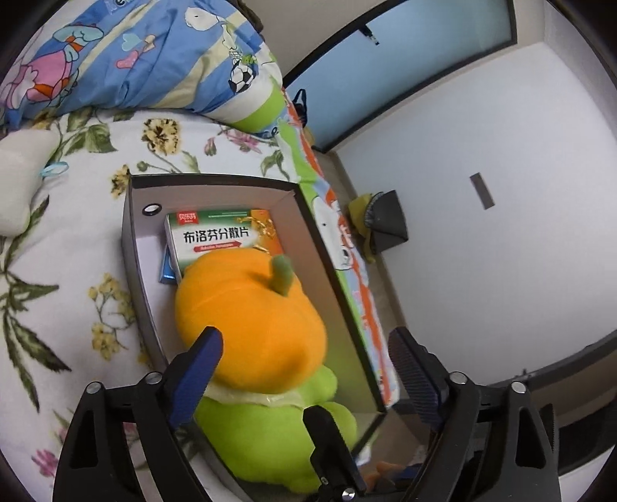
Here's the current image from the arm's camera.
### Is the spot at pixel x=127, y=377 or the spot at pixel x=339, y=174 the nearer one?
the spot at pixel x=127, y=377

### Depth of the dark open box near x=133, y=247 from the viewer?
0.131 m

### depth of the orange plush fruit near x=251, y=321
0.147 m

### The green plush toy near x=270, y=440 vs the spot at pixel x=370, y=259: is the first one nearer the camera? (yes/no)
yes

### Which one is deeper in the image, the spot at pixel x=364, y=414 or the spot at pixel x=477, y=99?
the spot at pixel x=477, y=99

